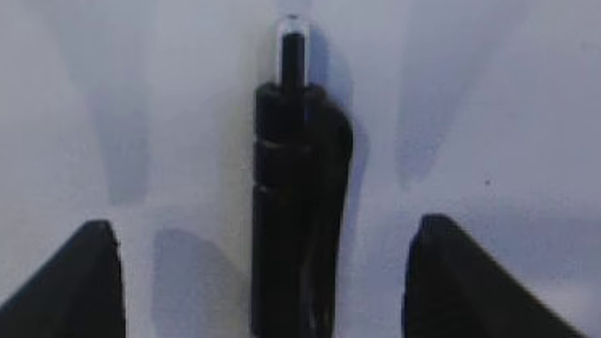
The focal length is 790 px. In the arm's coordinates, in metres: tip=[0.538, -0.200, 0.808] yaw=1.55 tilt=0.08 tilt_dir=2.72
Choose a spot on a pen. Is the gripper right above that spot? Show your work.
Pen: at (303, 134)
Going straight down, the gripper lands at: (259, 223)
Error right in the picture ≈ 0.007 m
Error up in the picture ≈ 0.014 m
Picture right, in the arm's axes = (cos(yaw), sin(yaw)) = (cos(1.55), sin(1.55)) = (0.021, 1.000)
Picture up, in the arm's axes = (-sin(yaw), cos(yaw)) = (-1.000, 0.021)
Move = error right × picture right + error up × picture up = 0.007 × (0.021, 1.000) + 0.014 × (-1.000, 0.021) = (-0.014, 0.007) m
New position = tip + move = (0.538, -0.200) + (-0.014, 0.007) = (0.524, -0.193) m
Distance to move = √((-0.014)² + 0.007²) = 0.016 m
Lined up (within 0.02 m)? 0.016 < 0.02, so yes
